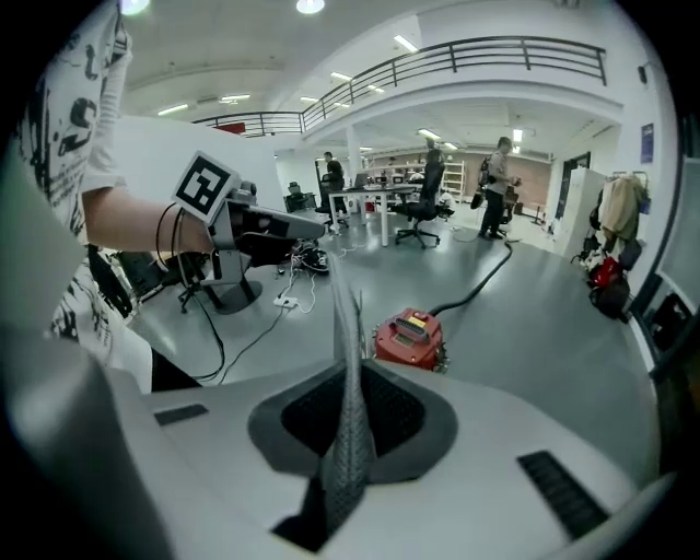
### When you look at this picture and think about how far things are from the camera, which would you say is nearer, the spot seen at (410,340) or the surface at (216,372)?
the spot seen at (410,340)

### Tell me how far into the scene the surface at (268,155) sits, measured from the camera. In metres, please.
roughly 3.25 m

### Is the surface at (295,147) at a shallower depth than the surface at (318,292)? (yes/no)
no

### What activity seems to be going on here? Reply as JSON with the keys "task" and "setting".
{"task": "a person using a wrist-mounted device with a marker tag, possibly to record a manipulation demonstration", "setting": "large indoor workspace"}

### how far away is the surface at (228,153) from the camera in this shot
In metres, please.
roughly 2.65 m

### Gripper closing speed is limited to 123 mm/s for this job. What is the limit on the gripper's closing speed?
123 mm/s

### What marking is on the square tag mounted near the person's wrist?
It has a black-and-white blocky pattern, like a fiducial marker.

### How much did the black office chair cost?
The photo can't tell us what the chair cost.

